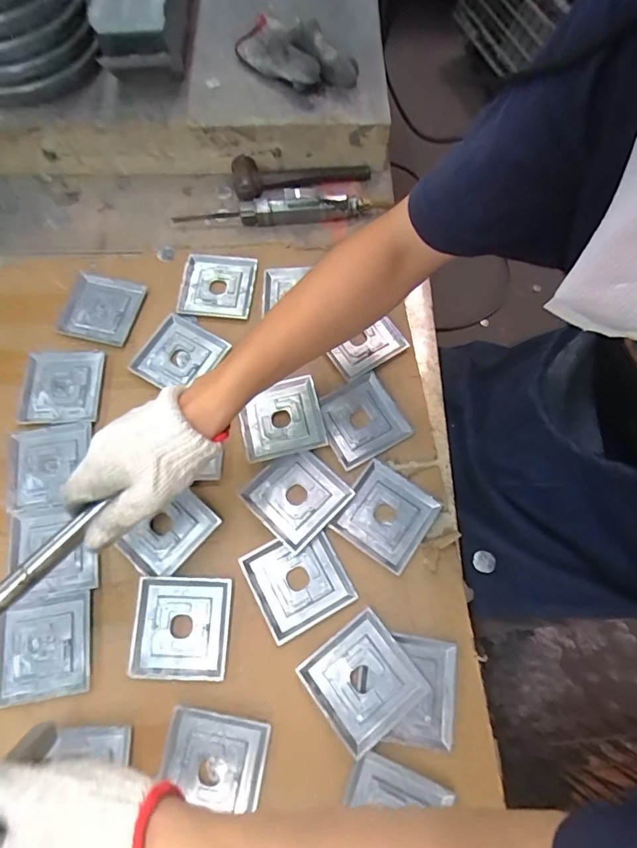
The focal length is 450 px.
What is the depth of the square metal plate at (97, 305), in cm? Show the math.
Opposite edges: (67, 300), (136, 318)
True size parallel to the image plane ≈ 9.0 cm
Size in the image = sqrt((136 - 67)^2 + (318 - 300)^2) = 71 px
Depth = focal length * true size / size in the image = 450 * 9.0 / 71 = 57.0 cm
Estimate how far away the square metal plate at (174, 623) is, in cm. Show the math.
Opposite edges: (132, 630), (229, 630)
True size parallel to the image plane ≈ 9.4 cm
Size in the image = 229 - 132 = 97 px
Depth = focal length * true size / size in the image = 450 * 9.4 / 97 = 43.6 cm
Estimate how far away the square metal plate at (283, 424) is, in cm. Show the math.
Opposite edges: (240, 428), (320, 408)
True size parallel to the image plane ≈ 9.3 cm
Size in the image = sqrt((320 - 240)^2 + (428 - 408)^2) = 82 px
Depth = focal length * true size / size in the image = 450 * 9.3 / 82 = 51.0 cm
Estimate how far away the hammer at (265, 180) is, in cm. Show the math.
Opposite edges: (231, 177), (370, 177)
True size parallel to the image plane ≈ 19.0 cm
Size in the image = 370 - 231 = 139 px
Depth = focal length * true size / size in the image = 450 * 19.0 / 139 = 61.5 cm
